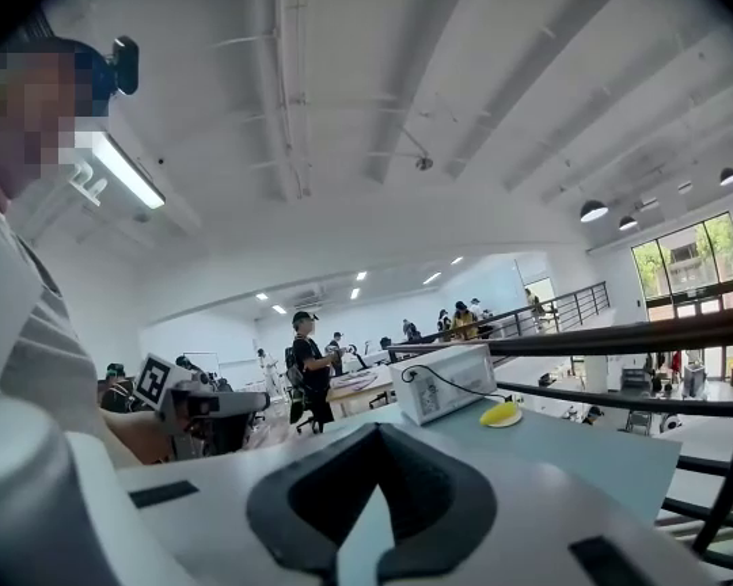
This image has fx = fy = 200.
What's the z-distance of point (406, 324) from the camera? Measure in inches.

Roughly 207.3in from the viewpoint.

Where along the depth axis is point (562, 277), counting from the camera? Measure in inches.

Estimated at 147.7in.

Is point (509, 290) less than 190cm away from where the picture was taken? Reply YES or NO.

NO

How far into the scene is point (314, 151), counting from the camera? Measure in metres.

2.307m or so.

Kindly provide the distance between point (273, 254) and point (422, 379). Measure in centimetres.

It comes to 253.2cm.

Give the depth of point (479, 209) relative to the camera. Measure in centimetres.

It's 340.4cm away.

